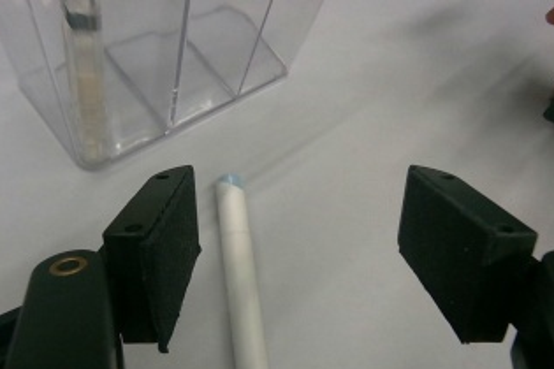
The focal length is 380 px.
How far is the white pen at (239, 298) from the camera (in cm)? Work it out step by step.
Actual size: about 1.2 cm
Opposite edges: (227, 300), (257, 296)
Size in the image = sqrt((257 - 227)^2 + (300 - 296)^2) = 30 px
Depth = focal length * actual size / size in the image = 380 * 1.2 / 30 = 15.2 cm
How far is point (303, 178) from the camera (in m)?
0.20
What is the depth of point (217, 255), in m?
0.17
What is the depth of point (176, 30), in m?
0.13
